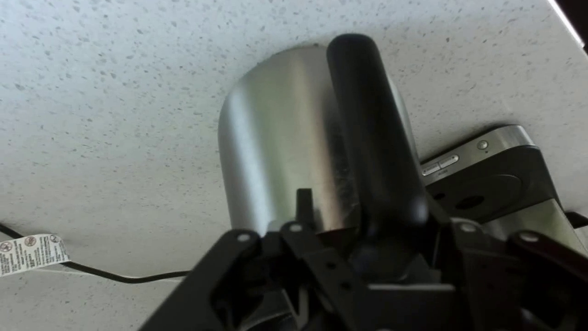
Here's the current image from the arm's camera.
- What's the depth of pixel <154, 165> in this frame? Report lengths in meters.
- Approximately 0.328 m.
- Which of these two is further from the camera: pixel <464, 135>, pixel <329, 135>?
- Pixel <464, 135>.
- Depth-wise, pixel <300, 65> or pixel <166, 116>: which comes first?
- Pixel <300, 65>.
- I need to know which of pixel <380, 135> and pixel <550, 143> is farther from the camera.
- Pixel <550, 143>.
